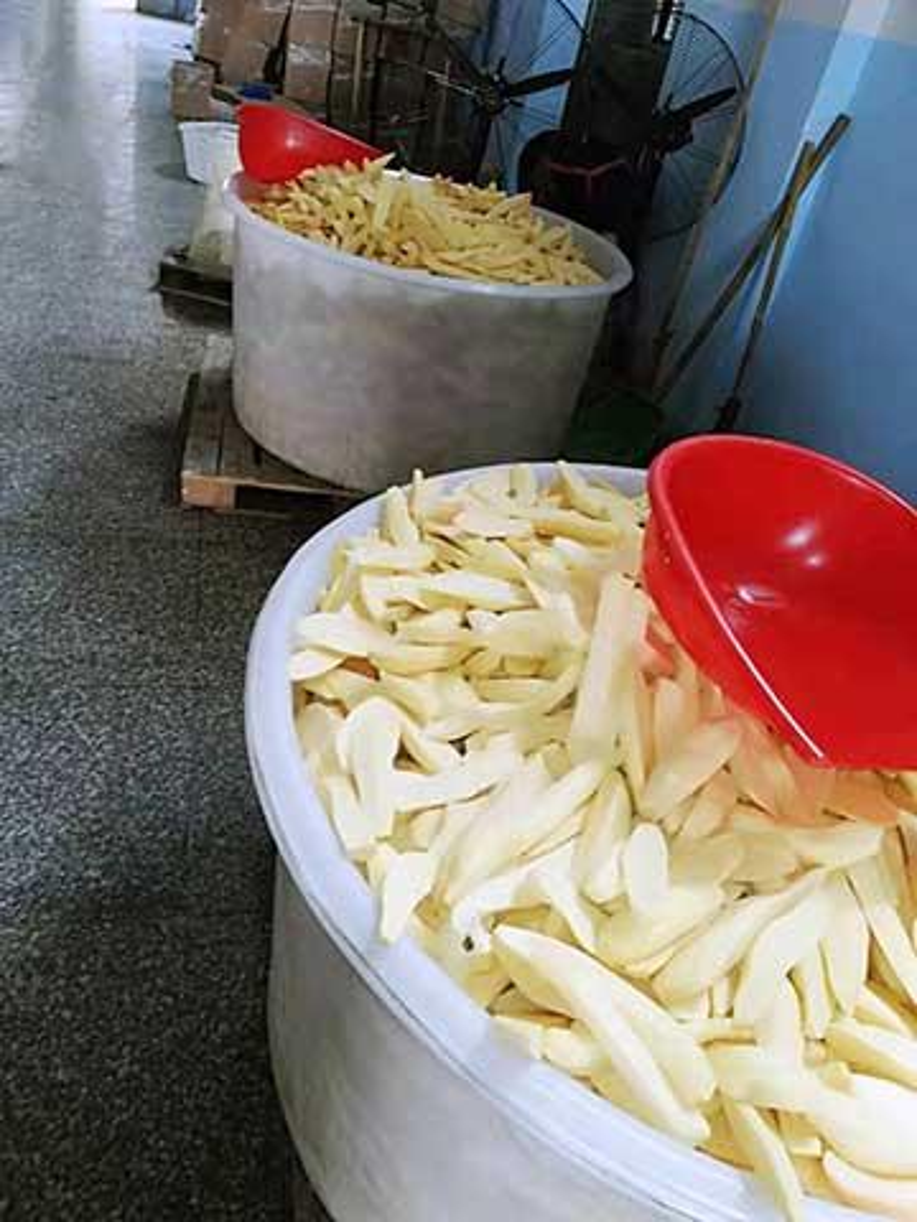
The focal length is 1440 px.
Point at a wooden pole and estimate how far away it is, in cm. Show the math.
Pixel: (750, 258)
Opposite edges: (658, 400), (846, 115)
Span in pixels = √((846 − 658)² + (400 − 115)²) = 341 px
Real span ≈ 100.0 cm
Depth = focal length × real span / span in pixels = 1440 × 100.0 / 341 = 422.3 cm
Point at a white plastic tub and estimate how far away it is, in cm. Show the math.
Pixel: (401, 355)
Opposite edges: (238, 344), (584, 370)
Span in pixels = √((584 − 238)² + (370 − 344)²) = 347 px
Real span ≈ 85.9 cm
Depth = focal length × real span / span in pixels = 1440 × 85.9 / 347 = 356.5 cm
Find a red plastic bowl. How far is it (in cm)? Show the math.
Pixel: (291, 143)
Opposite edges: (240, 136), (380, 154)
Span in pixels = √((380 − 240)² + (154 − 136)²) = 141 px
Real span ≈ 38.0 cm
Depth = focal length × real span / span in pixels = 1440 × 38.0 / 141 = 388.1 cm
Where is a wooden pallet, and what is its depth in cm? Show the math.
Pixel: (238, 454)
Opposite edges: (187, 390), (291, 510)
Span in pixels = √((291 − 187)² + (510 − 390)²) = 159 px
Real span ≈ 41.8 cm
Depth = focal length × real span / span in pixels = 1440 × 41.8 / 159 = 378.6 cm
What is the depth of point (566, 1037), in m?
1.869
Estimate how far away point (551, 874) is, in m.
1.954
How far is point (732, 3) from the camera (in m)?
4.492
